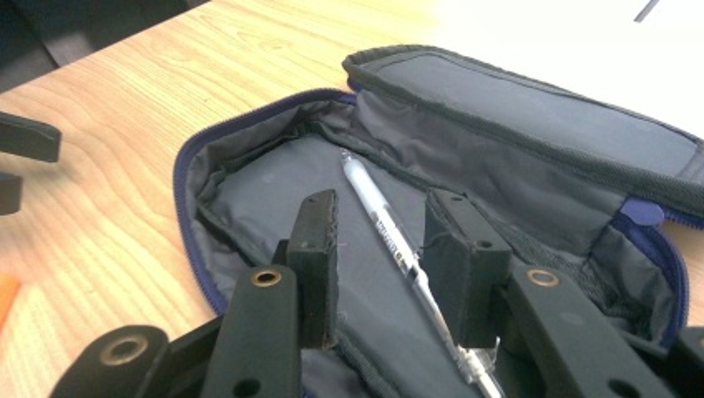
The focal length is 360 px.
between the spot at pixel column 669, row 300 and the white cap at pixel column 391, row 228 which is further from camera white cap at pixel column 391, row 228
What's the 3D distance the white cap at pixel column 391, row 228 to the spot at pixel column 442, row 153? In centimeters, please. 5.6
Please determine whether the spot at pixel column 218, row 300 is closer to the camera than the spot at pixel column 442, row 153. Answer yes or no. Yes
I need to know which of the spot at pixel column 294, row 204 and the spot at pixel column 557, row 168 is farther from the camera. spot at pixel column 294, row 204
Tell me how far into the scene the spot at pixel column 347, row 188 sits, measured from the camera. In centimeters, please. 20.5
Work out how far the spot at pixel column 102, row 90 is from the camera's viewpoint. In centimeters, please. 31.9
